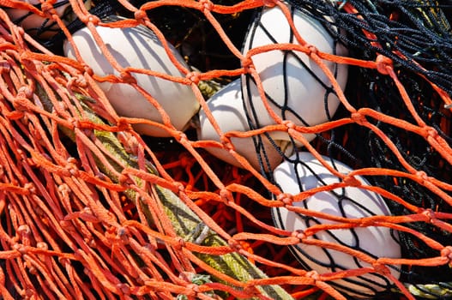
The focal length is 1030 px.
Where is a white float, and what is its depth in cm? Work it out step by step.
Location: (292, 71)
Opposite edges: (280, 8), (309, 140)
Size in pixels = √((309 - 280)² + (140 - 8)²) = 135 px
Physical size ≈ 11.5 cm
Depth = focal length · physical size / size in pixels = 1030 · 11.5 / 135 = 87.7 cm
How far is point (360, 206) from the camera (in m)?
0.861
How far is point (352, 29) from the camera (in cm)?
87.0
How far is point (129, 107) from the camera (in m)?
0.923
